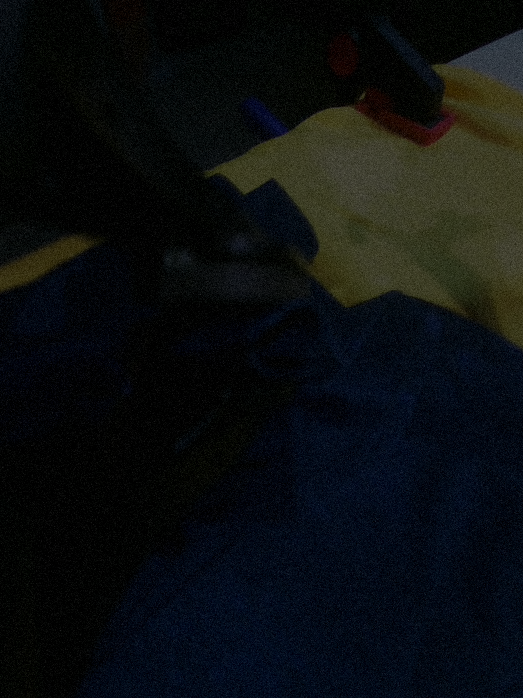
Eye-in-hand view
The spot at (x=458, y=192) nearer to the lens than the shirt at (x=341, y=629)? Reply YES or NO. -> NO
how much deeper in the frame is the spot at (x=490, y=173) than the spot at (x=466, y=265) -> roughly 0.030 m
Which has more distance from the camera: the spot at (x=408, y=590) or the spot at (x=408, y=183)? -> the spot at (x=408, y=183)
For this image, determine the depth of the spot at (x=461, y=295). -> roughly 0.157 m
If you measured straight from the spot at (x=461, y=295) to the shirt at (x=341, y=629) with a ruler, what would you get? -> roughly 0.118 m
